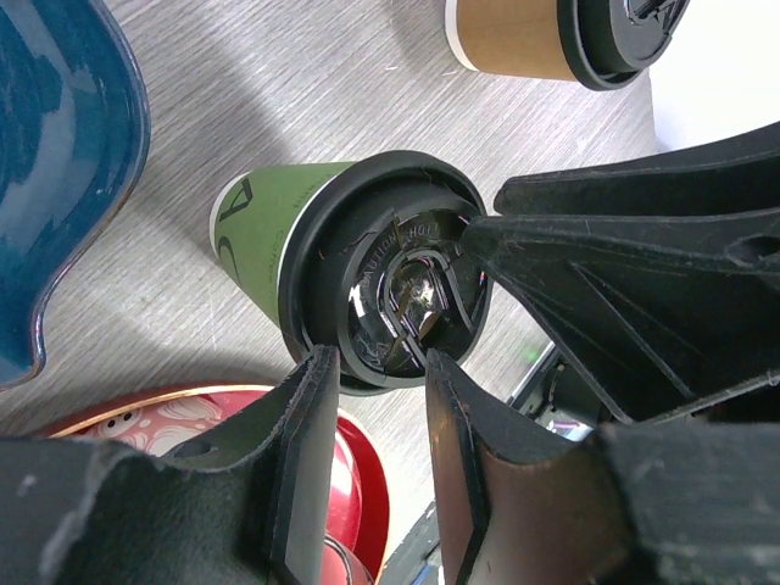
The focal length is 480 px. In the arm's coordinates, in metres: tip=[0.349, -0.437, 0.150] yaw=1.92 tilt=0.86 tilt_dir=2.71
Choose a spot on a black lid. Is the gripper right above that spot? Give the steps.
Black lid: pixel (613, 39)
Where the gripper would land: (362, 344)
Offset right in the picture ≈ 0.154 m
Offset up in the picture ≈ 0.109 m
Picture right, in the arm's axes = (cos(yaw), sin(yaw)) = (cos(1.92), sin(1.92)) = (-0.342, 0.940)
Picture up, in the arm's axes = (-sin(yaw), cos(yaw)) = (-0.940, -0.342)
Move = offset right × picture right + offset up × picture up = 0.154 × (-0.342, 0.940) + 0.109 × (-0.940, -0.342) = (-0.155, 0.107) m
Target = tip + move = (0.349, -0.437) + (-0.155, 0.107) = (0.194, -0.330) m
Length of the move = √((-0.155)² + 0.107²) = 0.188 m
Lined up (within 0.02 m)? 0.188 ≥ 0.02, so no
